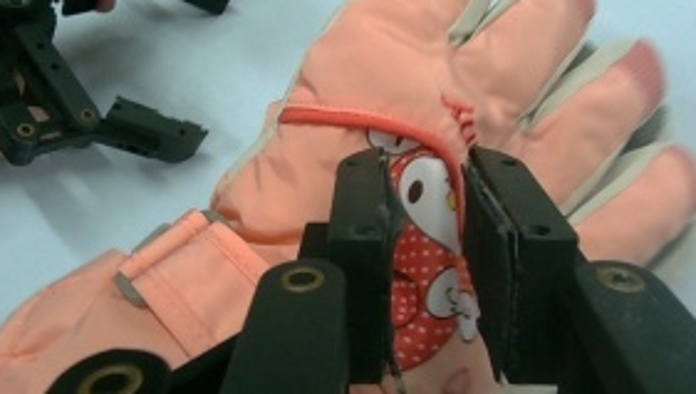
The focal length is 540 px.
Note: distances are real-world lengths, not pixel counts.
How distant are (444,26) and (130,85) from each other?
0.192m

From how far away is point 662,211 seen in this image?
147 millimetres

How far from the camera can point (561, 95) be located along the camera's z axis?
16.3 cm

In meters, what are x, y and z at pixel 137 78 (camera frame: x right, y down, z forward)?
(-0.110, -0.063, 0.285)

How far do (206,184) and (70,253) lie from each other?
64mm

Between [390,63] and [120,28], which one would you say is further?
[120,28]

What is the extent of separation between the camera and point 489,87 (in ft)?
0.506

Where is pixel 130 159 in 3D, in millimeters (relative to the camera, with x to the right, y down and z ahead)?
(-102, -18, 258)

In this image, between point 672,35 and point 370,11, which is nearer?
point 370,11

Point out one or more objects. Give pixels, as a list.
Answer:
- pink ski glove (402, 226)

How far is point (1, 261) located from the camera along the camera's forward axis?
0.246m

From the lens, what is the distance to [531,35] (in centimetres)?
15.7

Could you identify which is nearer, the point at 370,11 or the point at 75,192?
the point at 370,11

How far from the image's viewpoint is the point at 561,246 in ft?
0.244

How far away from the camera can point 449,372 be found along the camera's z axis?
115 millimetres

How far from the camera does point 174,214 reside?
23.9 centimetres

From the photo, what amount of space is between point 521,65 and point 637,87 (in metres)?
0.039

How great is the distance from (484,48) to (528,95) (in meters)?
0.020
